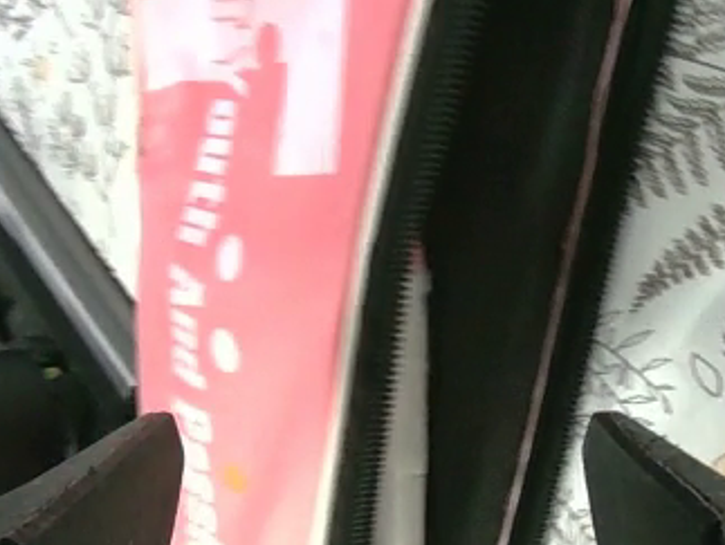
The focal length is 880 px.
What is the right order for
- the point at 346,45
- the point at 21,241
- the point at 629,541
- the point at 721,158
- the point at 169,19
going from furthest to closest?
the point at 21,241 → the point at 169,19 → the point at 346,45 → the point at 721,158 → the point at 629,541

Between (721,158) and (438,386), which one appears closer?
(721,158)

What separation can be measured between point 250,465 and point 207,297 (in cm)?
4.5

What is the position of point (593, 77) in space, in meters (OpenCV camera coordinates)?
(0.047, -0.040, 0.181)

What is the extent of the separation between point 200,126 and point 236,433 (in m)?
0.083

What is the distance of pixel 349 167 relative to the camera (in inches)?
7.65

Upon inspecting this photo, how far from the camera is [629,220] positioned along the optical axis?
18.4cm

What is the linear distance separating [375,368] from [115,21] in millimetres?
201

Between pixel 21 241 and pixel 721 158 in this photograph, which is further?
pixel 21 241

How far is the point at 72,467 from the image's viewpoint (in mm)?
115

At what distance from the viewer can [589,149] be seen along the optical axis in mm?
183

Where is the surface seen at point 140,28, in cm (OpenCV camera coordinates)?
(-6.6, -7.3, 26.9)

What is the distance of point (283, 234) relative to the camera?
210 mm

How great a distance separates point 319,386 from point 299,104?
0.066 m

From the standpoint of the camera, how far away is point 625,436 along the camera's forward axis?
0.128 m

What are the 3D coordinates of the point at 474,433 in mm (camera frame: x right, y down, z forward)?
(27, 39, 209)

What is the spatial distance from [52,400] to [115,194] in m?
0.082

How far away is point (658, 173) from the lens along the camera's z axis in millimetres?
179

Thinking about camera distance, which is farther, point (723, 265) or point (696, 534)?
point (723, 265)

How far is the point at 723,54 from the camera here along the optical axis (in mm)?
168

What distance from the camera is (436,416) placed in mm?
216

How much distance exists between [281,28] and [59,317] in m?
0.192

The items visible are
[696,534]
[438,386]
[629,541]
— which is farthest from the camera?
[438,386]
